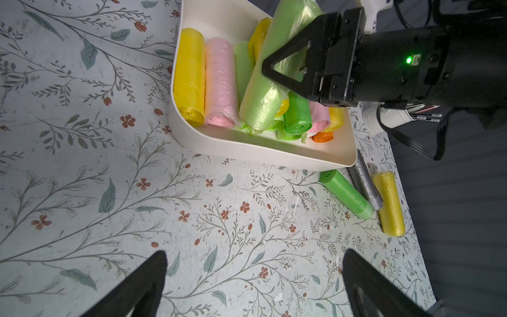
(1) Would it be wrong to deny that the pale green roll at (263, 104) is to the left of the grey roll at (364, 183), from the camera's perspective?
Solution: Yes
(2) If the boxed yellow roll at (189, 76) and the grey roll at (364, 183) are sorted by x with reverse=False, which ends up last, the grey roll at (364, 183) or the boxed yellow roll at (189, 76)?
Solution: The grey roll
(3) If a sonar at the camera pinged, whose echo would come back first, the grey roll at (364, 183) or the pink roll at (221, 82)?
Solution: The pink roll
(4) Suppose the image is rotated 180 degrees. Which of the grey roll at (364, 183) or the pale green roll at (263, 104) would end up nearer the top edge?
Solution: The grey roll
